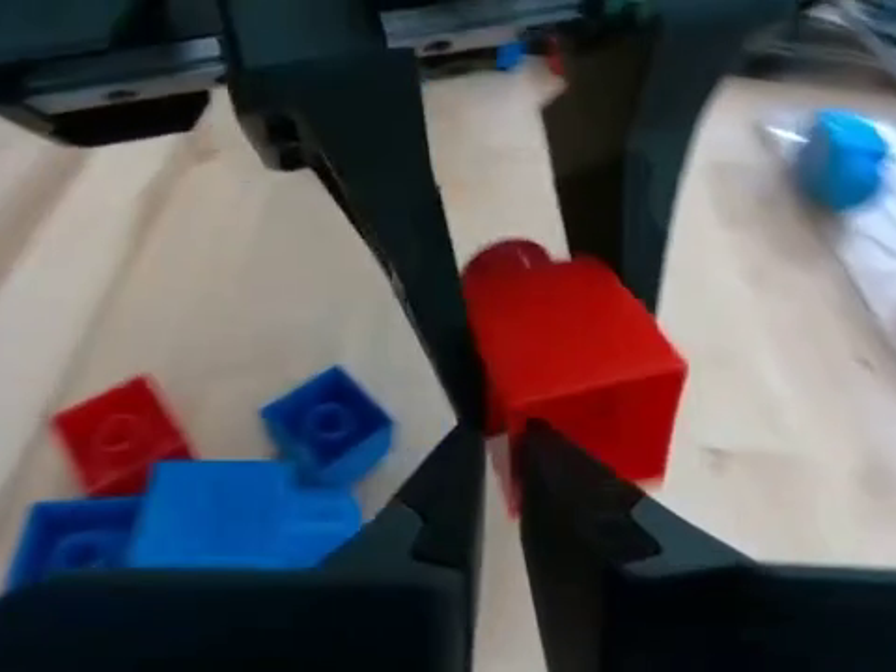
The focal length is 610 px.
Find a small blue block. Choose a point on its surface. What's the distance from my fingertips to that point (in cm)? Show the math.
Where the fingertips would meet: at (497, 441), depth ≈ 10.9 cm
Small blue block: at (232, 516), depth ≈ 16.2 cm
Forward = object depth - fingertip depth = 16.2 - 10.9 = 5.3 cm
Right of the fingertips ≈ -6.6 cm
Down from the fingertips ≈ 2.9 cm
Straight-line distance = sqrt(forward^2 + right^2 + down^2) = sqrt(5.3^2 + (-6.6)^2 + 2.9^2) = 8.9 cm
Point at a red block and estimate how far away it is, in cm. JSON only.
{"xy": [120, 432], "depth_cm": 18.9}
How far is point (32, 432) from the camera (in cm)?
20.6
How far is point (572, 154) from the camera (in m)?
0.142
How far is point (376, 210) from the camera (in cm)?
10.8
